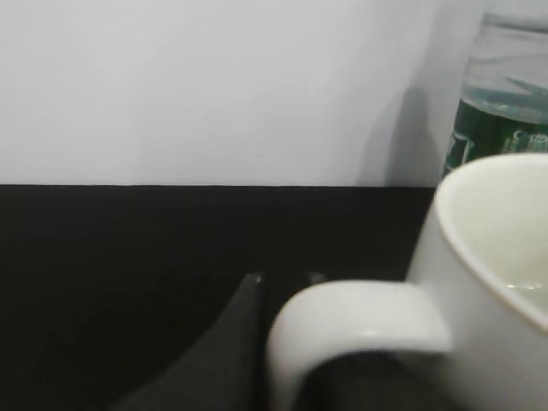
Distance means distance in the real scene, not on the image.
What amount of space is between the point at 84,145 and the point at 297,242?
0.140 m

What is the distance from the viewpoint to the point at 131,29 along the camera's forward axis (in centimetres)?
22.6

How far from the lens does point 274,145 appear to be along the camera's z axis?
0.840ft

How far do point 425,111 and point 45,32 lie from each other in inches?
8.57

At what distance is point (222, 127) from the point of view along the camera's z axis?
0.821 feet

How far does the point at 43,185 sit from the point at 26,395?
16.0 centimetres

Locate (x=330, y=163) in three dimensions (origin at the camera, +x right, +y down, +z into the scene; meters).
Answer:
(0.035, -0.018, 0.263)

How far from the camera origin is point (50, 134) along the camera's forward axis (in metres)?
0.250

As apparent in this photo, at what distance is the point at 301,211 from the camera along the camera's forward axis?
0.821 feet

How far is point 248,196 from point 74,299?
11.5 centimetres

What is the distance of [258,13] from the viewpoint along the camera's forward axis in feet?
0.736

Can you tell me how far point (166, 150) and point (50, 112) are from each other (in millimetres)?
68

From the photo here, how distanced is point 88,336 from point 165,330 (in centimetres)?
3.0

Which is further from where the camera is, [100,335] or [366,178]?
[366,178]

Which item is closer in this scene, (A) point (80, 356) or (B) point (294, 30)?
(A) point (80, 356)

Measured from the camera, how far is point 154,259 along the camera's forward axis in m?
0.214

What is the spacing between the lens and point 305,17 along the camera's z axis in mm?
226

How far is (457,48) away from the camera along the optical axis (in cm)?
23.7

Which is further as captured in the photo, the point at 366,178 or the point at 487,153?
the point at 366,178

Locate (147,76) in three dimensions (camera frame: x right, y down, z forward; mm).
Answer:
(-71, -65, 238)

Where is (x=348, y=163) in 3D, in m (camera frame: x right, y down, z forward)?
(0.046, -0.018, 0.264)
